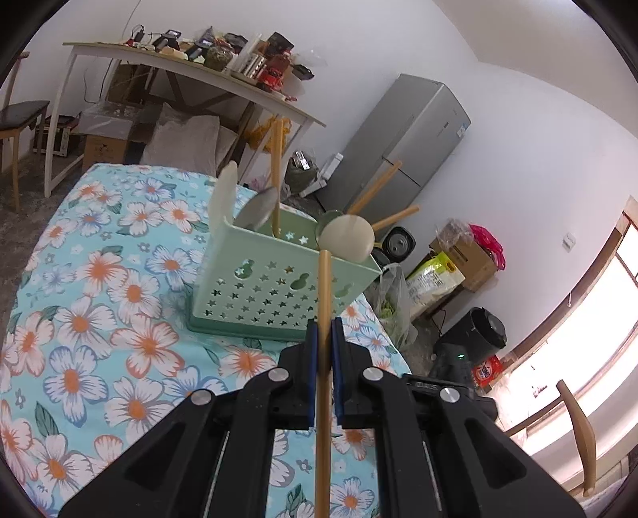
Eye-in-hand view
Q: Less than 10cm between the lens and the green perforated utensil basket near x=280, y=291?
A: No
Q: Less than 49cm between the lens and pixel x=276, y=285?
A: Yes
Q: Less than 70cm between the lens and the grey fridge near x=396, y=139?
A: No
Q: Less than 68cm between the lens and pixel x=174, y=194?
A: Yes
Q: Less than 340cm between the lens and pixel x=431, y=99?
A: Yes
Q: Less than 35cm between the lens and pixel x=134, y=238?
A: Yes
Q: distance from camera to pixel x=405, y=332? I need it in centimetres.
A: 124.9cm
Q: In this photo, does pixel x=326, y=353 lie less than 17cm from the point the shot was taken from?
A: Yes
